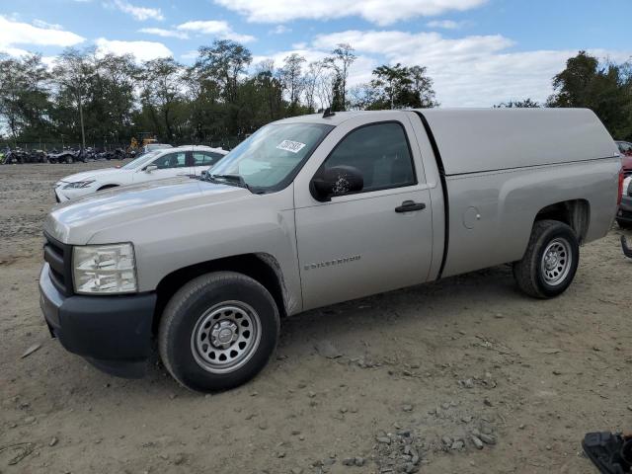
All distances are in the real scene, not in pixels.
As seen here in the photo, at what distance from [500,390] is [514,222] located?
1.76m

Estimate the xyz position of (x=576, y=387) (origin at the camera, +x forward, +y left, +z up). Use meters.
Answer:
(3.43, -1.79, -1.04)

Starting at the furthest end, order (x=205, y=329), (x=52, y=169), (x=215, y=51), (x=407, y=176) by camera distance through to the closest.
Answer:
(x=215, y=51) > (x=52, y=169) > (x=407, y=176) > (x=205, y=329)

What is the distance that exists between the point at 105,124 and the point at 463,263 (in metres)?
79.8

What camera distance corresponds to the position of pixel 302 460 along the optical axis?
2.76 meters

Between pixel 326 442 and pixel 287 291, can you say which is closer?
pixel 326 442

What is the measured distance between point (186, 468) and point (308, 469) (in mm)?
668

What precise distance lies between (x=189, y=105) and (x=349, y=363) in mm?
68990

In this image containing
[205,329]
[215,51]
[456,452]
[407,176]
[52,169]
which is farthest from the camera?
[215,51]

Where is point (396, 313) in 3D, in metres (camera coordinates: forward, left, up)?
(4.79, -0.77, -0.74)

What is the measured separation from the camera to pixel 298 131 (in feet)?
13.5

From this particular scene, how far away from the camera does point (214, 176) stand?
4.22 metres

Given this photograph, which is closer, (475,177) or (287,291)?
(287,291)

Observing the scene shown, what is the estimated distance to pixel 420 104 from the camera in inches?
1663

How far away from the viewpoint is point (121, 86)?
7588 cm

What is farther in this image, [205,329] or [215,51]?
[215,51]

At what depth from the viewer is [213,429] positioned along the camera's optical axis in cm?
305

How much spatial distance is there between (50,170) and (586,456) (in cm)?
3713

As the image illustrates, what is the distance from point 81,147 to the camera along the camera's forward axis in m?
58.6

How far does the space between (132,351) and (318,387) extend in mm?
1276

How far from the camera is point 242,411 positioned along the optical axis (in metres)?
3.22

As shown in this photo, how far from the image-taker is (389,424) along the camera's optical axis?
10.0 ft

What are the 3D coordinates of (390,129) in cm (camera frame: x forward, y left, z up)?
(413, -62, 89)
